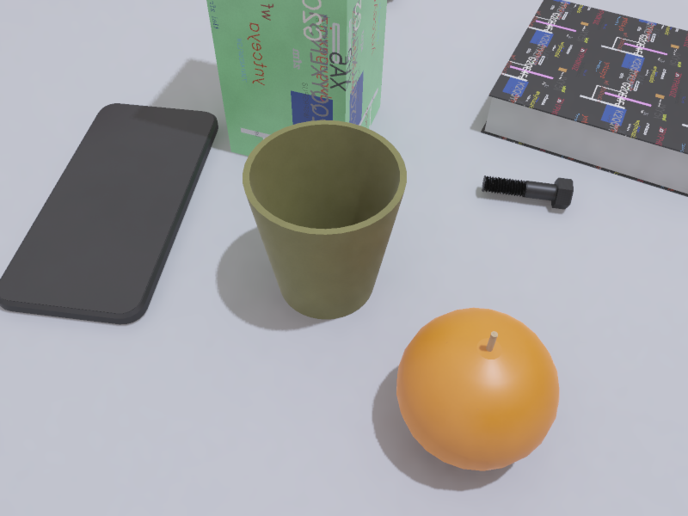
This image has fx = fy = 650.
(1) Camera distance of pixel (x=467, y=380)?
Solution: Roughly 23.9cm
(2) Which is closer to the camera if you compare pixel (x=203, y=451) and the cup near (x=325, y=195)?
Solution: Pixel (x=203, y=451)
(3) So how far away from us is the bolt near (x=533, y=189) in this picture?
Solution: Roughly 36.8cm
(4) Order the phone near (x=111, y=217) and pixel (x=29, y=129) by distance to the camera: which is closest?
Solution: The phone near (x=111, y=217)
